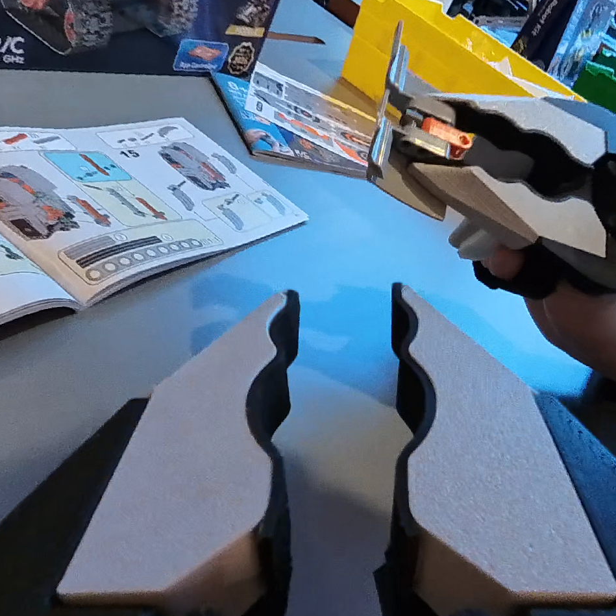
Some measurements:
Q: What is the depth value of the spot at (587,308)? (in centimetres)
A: 29.0 cm.
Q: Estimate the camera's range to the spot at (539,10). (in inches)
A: 44.3 in.
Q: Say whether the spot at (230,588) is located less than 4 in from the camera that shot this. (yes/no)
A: Yes.
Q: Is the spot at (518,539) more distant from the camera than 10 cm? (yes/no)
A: No.
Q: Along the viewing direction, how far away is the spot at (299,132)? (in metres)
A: 0.476 m.
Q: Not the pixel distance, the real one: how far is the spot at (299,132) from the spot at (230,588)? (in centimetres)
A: 45.0 cm.
